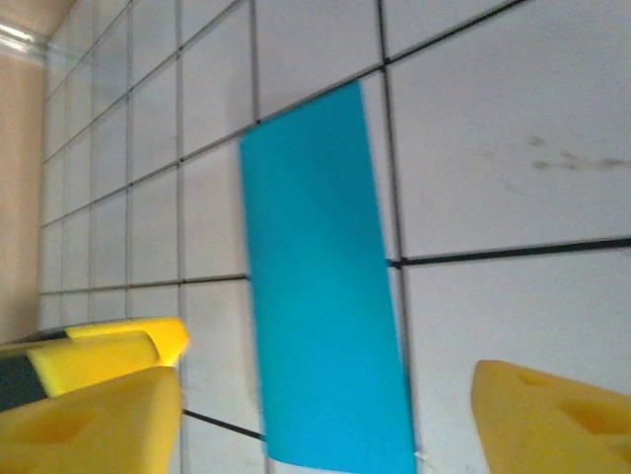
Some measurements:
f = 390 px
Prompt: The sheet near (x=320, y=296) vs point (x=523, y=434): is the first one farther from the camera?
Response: Yes

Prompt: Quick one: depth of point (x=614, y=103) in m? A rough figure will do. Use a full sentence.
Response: The depth of point (x=614, y=103) is 0.13 m.

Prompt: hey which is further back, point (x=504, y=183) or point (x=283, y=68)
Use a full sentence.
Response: Looking at point (x=504, y=183) and point (x=283, y=68), the one further back is point (x=283, y=68).

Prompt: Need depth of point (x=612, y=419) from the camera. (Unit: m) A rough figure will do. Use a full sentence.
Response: The camera depth at point (x=612, y=419) is 0.07 m.

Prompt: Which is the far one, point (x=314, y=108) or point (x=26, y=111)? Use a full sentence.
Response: Between point (x=26, y=111) and point (x=314, y=108), the one that lies farther from the camera is point (x=26, y=111).

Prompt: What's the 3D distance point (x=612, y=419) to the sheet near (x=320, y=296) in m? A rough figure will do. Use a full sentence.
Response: Measured in 3D, the distance from point (x=612, y=419) to the sheet near (x=320, y=296) is 0.15 m.

